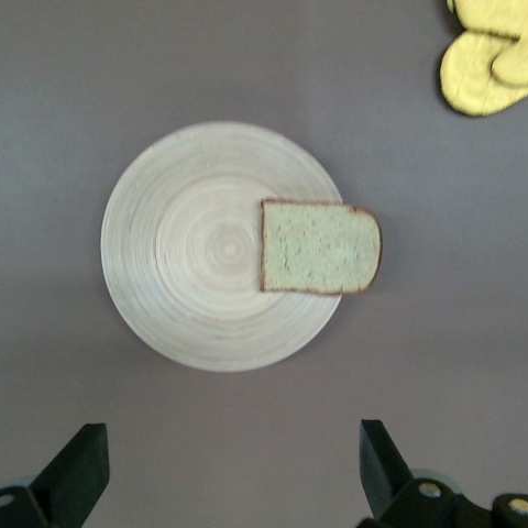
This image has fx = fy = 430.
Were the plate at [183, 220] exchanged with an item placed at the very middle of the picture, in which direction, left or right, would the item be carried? Left.
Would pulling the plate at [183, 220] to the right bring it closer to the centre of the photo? Yes.
